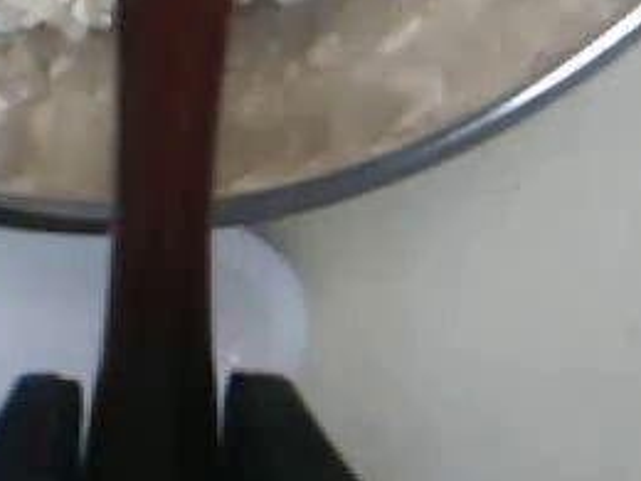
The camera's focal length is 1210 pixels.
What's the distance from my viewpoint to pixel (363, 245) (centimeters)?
22.6 cm.
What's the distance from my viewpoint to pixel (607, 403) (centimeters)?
28.4 cm.
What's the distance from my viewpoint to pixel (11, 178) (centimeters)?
11.7 cm.
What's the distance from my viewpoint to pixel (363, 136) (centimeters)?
13.1 cm.
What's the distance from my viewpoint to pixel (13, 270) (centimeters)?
19.5 cm.
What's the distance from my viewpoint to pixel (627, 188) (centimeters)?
24.4 cm.
